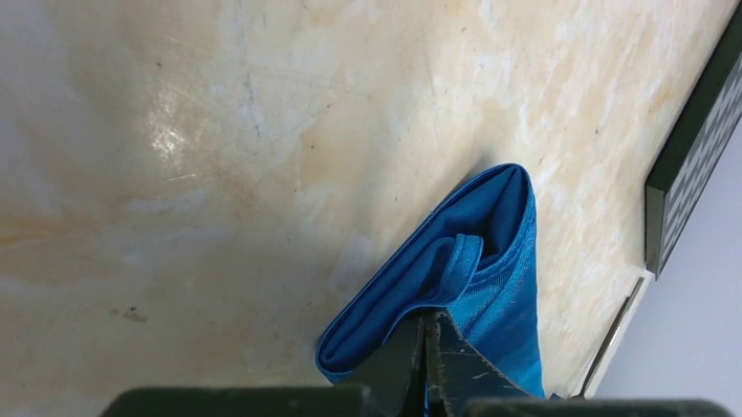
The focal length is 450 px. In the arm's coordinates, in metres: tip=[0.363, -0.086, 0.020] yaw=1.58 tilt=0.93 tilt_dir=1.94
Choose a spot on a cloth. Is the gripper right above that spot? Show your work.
Cloth: at (460, 267)
Spot straight below the gripper: (408, 300)
Offset right in the picture ≈ 0.008 m
Offset up in the picture ≈ 0.016 m
Picture right, in the arm's axes = (cos(yaw), sin(yaw)) = (cos(1.58), sin(1.58)) = (-0.009, 1.000)
Picture up, in the arm's axes = (-sin(yaw), cos(yaw)) = (-1.000, -0.009)
Move = offset right * picture right + offset up * picture up = 0.008 * (-0.009, 1.000) + 0.016 * (-1.000, -0.009) = (-0.016, 0.008) m
Goal = tip + move = (0.363, -0.086) + (-0.016, 0.008) = (0.347, -0.078) m
Distance to move = sqrt((-0.016)^2 + 0.008^2) = 0.018 m
Lined up (within 0.02 m)? 0.018 < 0.02, so yes
